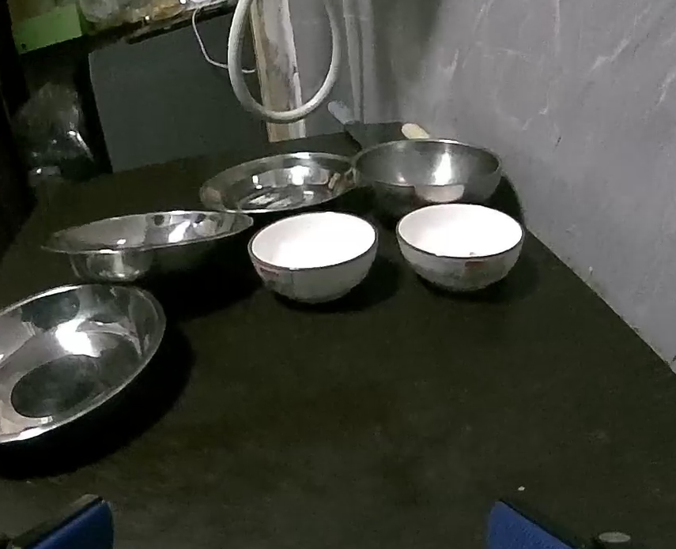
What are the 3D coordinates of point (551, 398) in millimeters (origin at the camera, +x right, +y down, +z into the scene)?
(117, 64, 300)

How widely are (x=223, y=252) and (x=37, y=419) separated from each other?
0.589 ft

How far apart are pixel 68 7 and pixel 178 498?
6.495ft

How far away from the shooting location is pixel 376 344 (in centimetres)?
35.7

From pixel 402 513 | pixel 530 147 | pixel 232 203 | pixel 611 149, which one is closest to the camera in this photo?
pixel 402 513

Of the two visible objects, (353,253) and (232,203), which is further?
(232,203)

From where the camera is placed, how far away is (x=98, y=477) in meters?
0.27

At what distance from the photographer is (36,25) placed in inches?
67.43

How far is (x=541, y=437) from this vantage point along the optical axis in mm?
277

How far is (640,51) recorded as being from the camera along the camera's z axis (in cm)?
28.7

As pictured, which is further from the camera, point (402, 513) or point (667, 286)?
point (667, 286)

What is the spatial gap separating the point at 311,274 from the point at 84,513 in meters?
0.27

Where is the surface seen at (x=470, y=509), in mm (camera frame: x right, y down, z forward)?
(60, 102, 242)

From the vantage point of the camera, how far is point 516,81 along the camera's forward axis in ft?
1.45

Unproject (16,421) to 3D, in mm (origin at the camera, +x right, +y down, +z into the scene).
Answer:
(-190, 82, 304)

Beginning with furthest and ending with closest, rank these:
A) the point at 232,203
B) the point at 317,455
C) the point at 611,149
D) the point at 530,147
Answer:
the point at 232,203, the point at 530,147, the point at 611,149, the point at 317,455

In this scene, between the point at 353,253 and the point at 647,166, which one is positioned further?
the point at 353,253

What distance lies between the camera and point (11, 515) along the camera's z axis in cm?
25.2

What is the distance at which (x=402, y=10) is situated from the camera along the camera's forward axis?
0.66m

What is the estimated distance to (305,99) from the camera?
3.172ft

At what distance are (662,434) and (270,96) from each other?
2.824ft

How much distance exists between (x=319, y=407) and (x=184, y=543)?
106 mm

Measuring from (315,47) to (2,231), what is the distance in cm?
123.8
